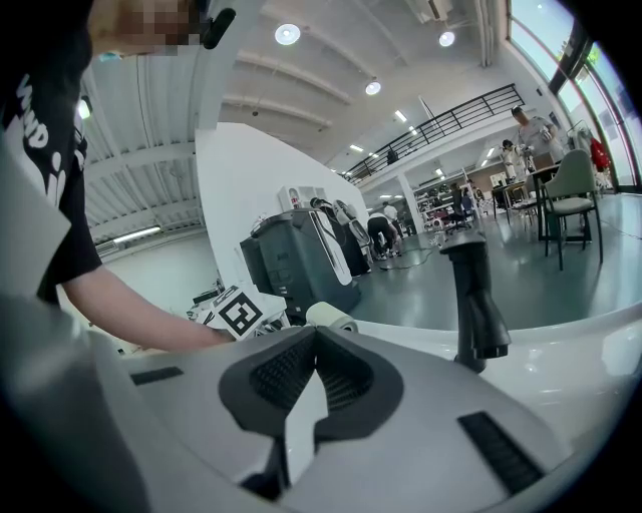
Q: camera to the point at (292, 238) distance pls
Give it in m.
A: Depth: 1.151 m.
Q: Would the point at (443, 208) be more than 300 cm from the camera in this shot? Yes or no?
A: yes
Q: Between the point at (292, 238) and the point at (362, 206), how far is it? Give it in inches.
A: Roughly 144.2 in.
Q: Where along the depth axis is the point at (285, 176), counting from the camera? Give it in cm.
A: I'd estimate 278.8 cm.
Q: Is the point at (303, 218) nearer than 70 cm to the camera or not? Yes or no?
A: no
